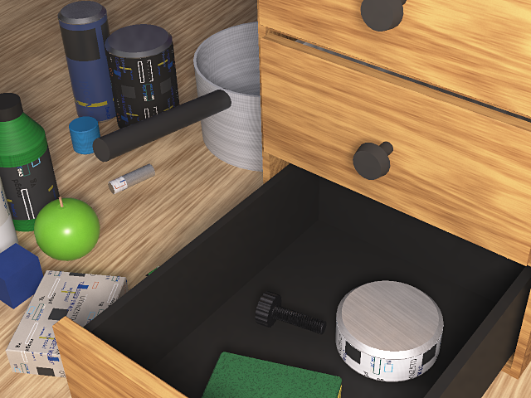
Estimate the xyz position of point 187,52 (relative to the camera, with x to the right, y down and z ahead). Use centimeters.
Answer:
(-10.5, -19.6, 109.6)

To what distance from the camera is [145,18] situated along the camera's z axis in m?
1.178

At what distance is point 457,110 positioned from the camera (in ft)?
1.792

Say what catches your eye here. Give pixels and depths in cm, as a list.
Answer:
- can (88, 58): 90.9 cm

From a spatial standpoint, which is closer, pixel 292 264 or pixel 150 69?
pixel 292 264

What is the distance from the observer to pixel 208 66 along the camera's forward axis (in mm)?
937

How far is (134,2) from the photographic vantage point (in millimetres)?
1222

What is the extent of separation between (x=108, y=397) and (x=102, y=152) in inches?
9.50

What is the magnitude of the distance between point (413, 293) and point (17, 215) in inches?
15.40

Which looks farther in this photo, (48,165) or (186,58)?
(186,58)

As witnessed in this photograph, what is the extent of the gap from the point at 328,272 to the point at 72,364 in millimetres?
262

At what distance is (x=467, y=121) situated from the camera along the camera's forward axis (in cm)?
54.6

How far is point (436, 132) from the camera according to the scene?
567mm

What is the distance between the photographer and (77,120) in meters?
0.916

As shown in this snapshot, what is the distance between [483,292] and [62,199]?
391 mm

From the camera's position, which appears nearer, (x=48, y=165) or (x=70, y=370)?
(x=70, y=370)

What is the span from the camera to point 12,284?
721 millimetres

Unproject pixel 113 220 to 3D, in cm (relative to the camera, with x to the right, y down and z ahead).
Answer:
(-15.3, 2.2, 82.6)
